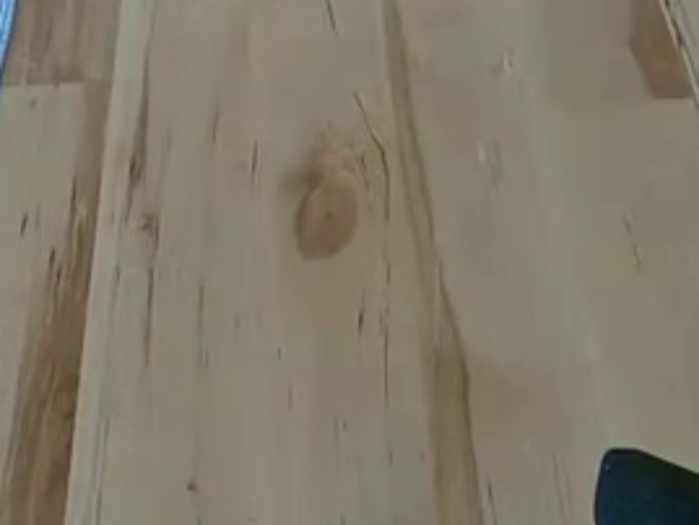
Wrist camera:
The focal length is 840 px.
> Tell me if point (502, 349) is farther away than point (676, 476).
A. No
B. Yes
B.
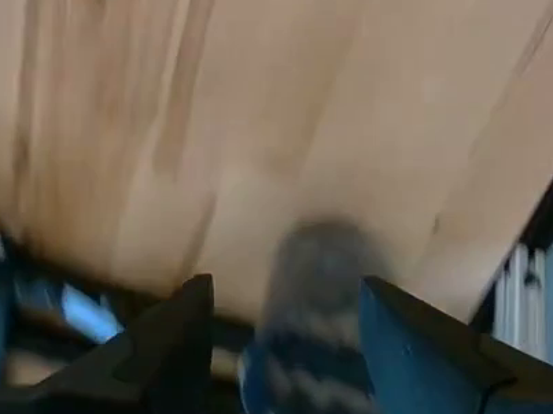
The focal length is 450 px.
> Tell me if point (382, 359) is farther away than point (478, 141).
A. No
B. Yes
A.
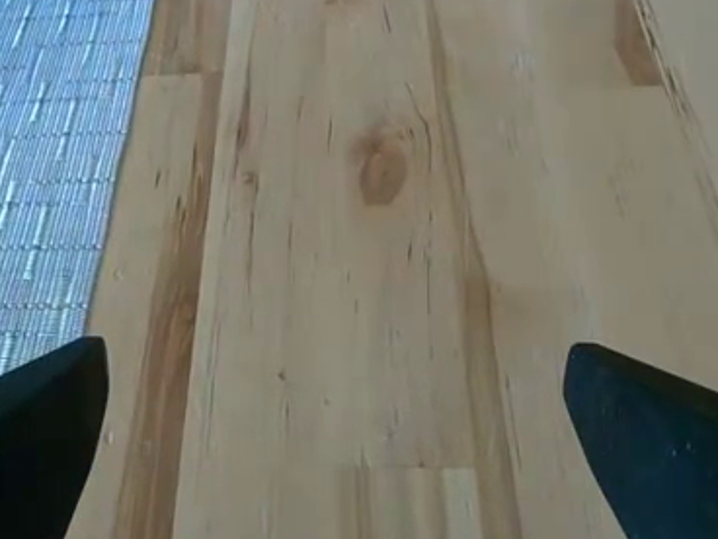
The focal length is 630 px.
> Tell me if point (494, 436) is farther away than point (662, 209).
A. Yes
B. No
B.
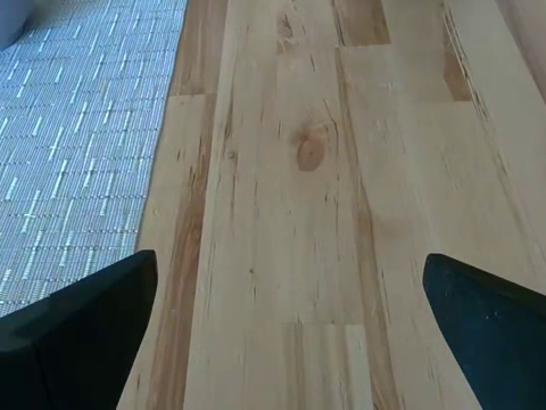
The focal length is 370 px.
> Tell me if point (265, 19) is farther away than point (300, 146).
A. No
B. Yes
B.
